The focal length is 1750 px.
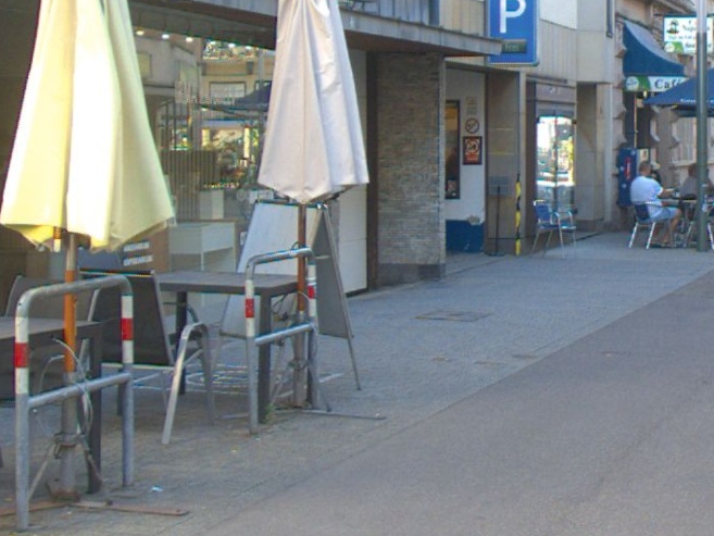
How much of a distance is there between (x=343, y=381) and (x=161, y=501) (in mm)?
3903

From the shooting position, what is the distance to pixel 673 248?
27.5m

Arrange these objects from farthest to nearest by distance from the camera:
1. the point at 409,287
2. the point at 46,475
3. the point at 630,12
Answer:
the point at 630,12 > the point at 409,287 > the point at 46,475

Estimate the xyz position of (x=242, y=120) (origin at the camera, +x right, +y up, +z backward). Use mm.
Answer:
(-1060, 1328, -16751)

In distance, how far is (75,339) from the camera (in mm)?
7898

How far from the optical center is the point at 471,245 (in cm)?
2564

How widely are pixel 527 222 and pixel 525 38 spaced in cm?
347

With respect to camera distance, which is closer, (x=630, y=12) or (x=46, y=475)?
(x=46, y=475)

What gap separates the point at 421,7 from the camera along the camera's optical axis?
20299mm

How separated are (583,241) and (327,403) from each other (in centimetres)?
1865

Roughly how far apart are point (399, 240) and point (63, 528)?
1363 centimetres

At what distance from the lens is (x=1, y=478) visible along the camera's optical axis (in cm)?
854

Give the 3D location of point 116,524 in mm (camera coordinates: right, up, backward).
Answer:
(-994, -1022, -7591)

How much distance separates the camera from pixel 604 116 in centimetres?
3164

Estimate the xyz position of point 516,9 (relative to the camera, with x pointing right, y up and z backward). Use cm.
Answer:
(211, 327, -2308)

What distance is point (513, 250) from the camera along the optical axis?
2549cm

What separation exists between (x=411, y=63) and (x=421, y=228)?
6.15 ft

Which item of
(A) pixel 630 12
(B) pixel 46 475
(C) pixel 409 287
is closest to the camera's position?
(B) pixel 46 475

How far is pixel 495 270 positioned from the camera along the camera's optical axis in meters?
22.8

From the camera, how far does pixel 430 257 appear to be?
20908 millimetres

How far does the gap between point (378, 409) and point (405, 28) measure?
7.14m
